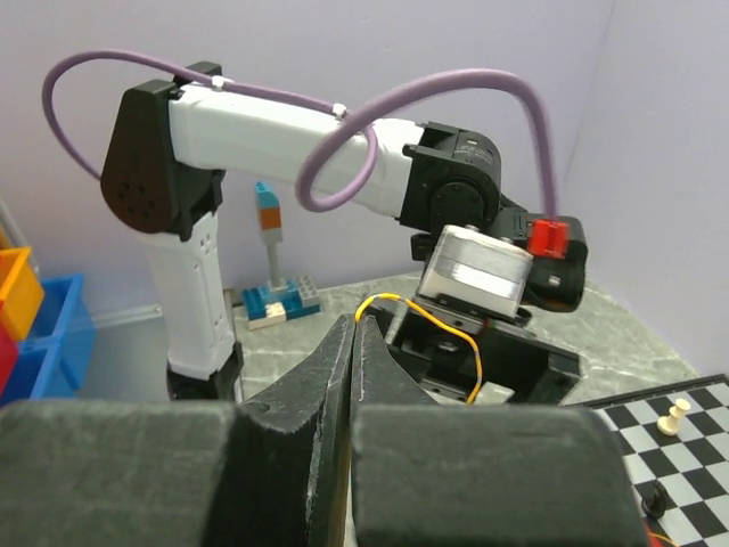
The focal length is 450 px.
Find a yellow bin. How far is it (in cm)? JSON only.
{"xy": [21, 291], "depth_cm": 57.8}
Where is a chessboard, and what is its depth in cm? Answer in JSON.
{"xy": [689, 462], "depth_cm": 56.8}
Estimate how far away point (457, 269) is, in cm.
25.0
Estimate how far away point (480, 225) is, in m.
0.303
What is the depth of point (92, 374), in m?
0.686
